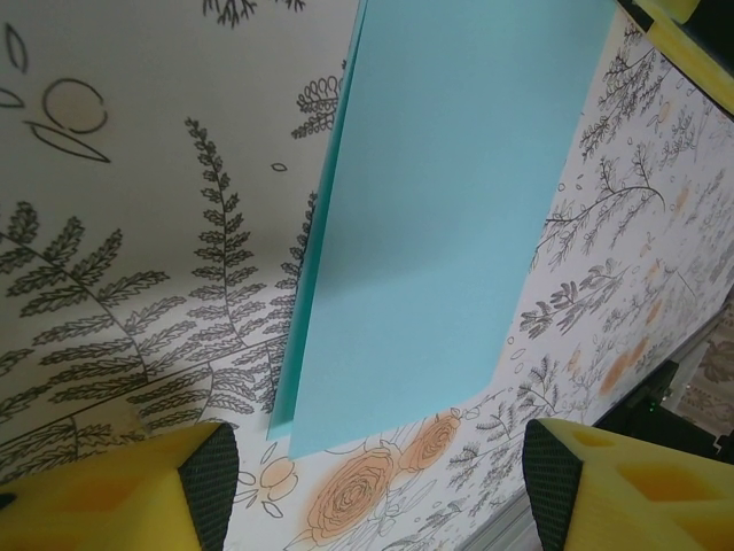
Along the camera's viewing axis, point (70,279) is 70 mm out.
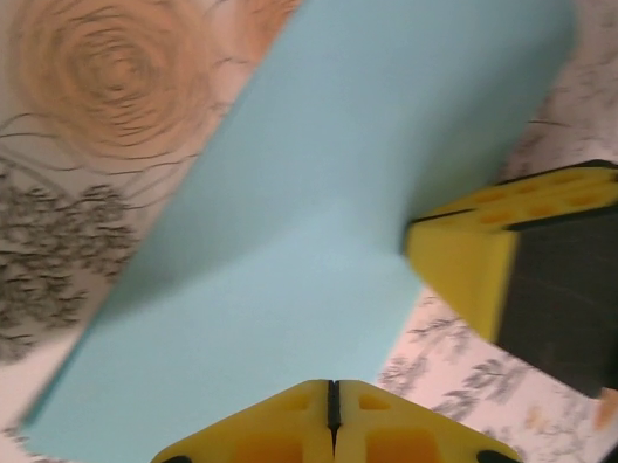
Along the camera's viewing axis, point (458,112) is 153 mm out.
